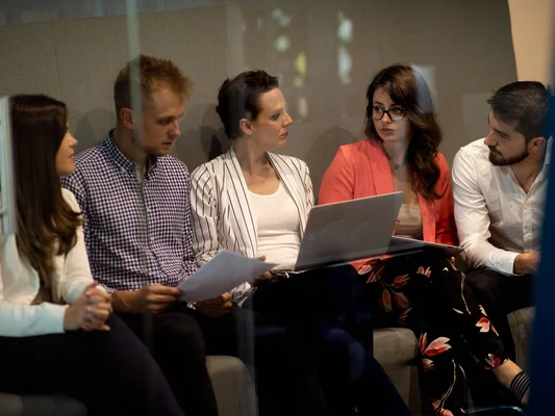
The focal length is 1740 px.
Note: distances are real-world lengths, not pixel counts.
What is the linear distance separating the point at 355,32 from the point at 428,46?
0.94ft

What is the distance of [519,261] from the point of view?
5539 millimetres

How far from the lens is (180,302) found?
4.70 m

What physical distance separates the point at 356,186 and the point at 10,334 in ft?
4.09

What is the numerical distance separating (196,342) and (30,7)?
1.01 metres

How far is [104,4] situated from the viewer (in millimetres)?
4606

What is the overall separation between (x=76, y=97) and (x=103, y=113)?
94 millimetres

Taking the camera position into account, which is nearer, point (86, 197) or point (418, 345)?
point (86, 197)

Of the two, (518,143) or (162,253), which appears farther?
(518,143)

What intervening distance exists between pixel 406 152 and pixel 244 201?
65 cm

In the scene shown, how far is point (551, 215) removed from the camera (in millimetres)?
4255

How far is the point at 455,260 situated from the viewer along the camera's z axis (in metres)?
5.53

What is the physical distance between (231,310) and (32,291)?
0.70 metres

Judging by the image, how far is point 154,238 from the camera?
15.3 ft

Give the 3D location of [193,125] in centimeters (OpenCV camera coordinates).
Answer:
(-23, -23, 478)

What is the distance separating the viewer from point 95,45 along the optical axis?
15.1 feet

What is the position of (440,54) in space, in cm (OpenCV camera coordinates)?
(51, -48, 538)

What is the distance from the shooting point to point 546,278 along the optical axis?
4.27 meters

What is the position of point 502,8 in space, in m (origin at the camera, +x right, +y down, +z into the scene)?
(0.71, -0.63, 5.50)

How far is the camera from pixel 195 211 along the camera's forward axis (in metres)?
4.80

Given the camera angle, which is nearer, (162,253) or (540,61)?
(162,253)
